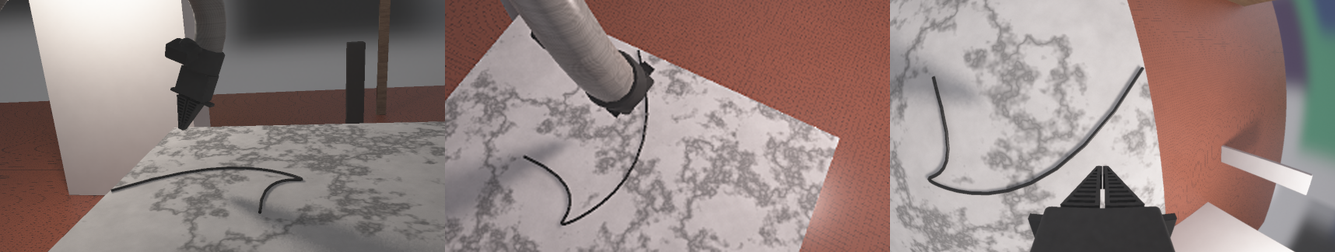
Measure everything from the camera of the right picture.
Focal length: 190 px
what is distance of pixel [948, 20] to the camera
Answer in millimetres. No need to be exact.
149
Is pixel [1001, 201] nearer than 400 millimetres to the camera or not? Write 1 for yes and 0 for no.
1
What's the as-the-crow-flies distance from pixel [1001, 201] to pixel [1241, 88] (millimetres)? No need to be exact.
2251
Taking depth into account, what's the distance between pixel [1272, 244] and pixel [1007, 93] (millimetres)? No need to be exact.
1957
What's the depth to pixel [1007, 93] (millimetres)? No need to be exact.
205
